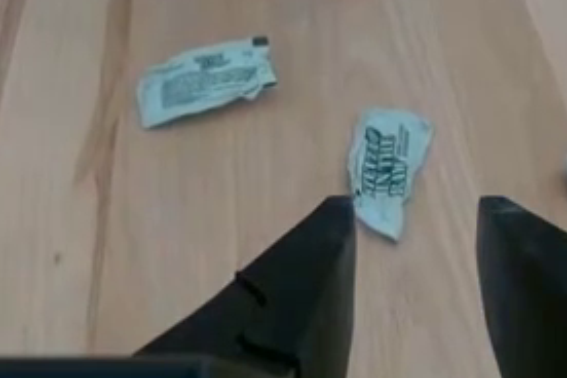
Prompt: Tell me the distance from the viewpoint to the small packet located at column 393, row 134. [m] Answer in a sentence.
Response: The small packet located at column 393, row 134 is at a depth of 0.266 m.

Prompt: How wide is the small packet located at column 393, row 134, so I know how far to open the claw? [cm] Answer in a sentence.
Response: Measured across, the small packet located at column 393, row 134 comes to 2.5 cm.

